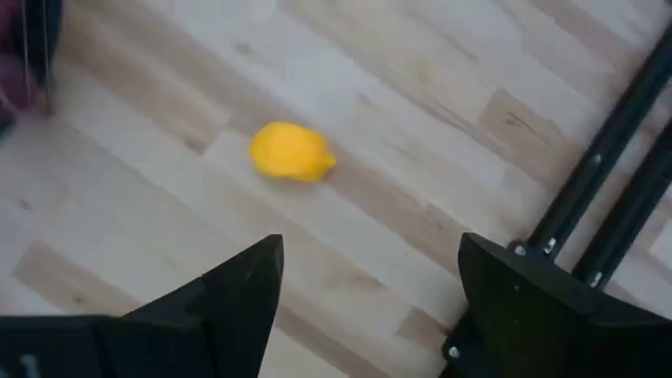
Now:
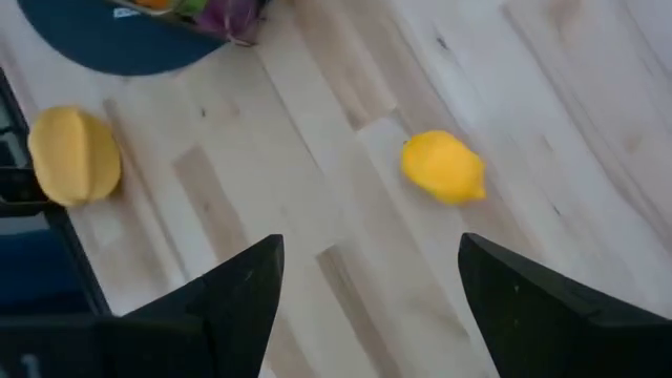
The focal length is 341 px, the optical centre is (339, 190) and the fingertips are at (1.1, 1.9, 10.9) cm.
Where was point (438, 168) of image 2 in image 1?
[286, 153]
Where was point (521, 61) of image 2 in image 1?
[317, 42]
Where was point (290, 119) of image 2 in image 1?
[129, 170]
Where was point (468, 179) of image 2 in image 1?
[316, 151]
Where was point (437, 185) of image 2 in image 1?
[293, 168]
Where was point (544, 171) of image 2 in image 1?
[374, 122]
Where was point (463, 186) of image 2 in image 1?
[315, 159]
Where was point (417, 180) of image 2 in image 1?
[274, 171]
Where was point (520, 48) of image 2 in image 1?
[312, 32]
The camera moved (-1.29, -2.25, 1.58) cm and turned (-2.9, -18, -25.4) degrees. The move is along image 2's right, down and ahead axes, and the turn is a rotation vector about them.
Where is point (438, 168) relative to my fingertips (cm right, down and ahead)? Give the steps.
Match in image 1: (286, 153)
Lens distortion: small
Without the rotation = (286, 153) rotated by (2.9, 18, 25.4) degrees = (416, 140)
Disparity in y = 140 − 168 = -28 px
Pixels from centre = 140 − 190 = -50 px
Depth = (focal length × move down − pixels from centre × move ahead) ÷ disparity = (341 × (-2.25) − (-50) × 1.58) ÷ (-28) = (-767.25 − (-79)) ÷ (-28) = -688.25 ÷ (-28) = 24.6 cm
Right of the camera = (x − centre x) × depth ÷ focal length = (438 − 339) × 24.6 ÷ 341 = 7.1 cm
Down from the camera = (y − centre y) × depth ÷ focal length = (168 − 190) × 24.6 ÷ 341 = -1.6 cm
From the fingertips = (right, down, depth) − fingertips = (7.1, -1.6, 24.6) − (1.1, 1.9, 10.9) = (6.0, -3.5, 13.7) cm
Would closing now pinch that exact spot? no
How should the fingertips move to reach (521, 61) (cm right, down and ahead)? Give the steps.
Match in image 1: (317, 42)
Lens distortion: small, but the parallax is too slight for a reliable depth
Estimated depth ≈ 27.6 cm
Right of the camera ≈ 14.9 cm
Down from the camera ≈ -10.6 cm
From the fingertips = (right, down, depth) − fingertips = (14.9, -10.6, 27.6) − (1.1, 1.9, 10.9) = (13.8, -12.5, 16.7) cm
Would closing now pinch that exact spot? no
